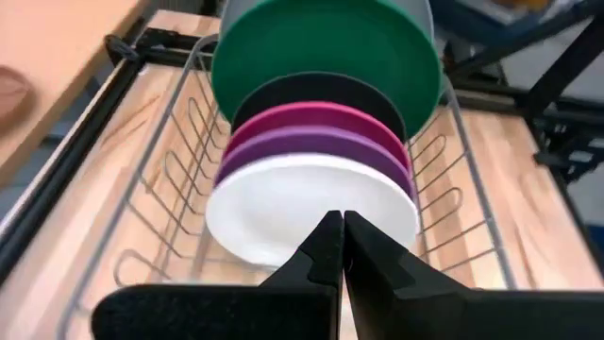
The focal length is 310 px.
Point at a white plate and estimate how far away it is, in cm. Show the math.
Position in the image: (271, 201)
Endpoints: (206, 221), (404, 192)
Size in pixels = √((404 - 206)² + (221 - 192)²) = 200 px
Physical size ≈ 16.6 cm
Depth = focal length × physical size / size in pixels = 310 × 16.6 / 200 = 25.7 cm
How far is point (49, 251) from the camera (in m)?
0.347
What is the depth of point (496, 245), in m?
0.270
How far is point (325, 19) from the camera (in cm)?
26.8
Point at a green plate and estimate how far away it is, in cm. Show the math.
Position in the image: (353, 38)
Endpoints: (215, 53), (440, 71)
Size in pixels = √((440 - 215)² + (71 - 53)²) = 226 px
Physical size ≈ 21.8 cm
Depth = focal length × physical size / size in pixels = 310 × 21.8 / 226 = 29.9 cm
